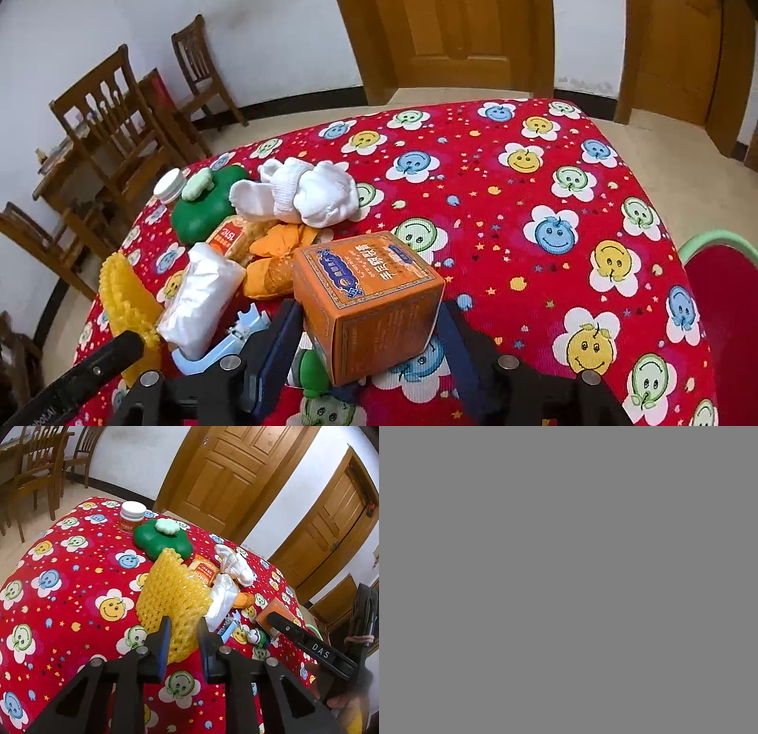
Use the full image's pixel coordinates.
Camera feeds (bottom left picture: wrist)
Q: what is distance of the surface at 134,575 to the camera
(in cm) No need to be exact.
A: 18 centimeters
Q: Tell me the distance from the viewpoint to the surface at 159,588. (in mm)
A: 134 millimeters
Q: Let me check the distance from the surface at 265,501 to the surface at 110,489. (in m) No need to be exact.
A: 1.65 meters
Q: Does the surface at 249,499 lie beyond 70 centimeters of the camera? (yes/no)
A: Yes
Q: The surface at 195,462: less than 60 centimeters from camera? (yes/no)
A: No
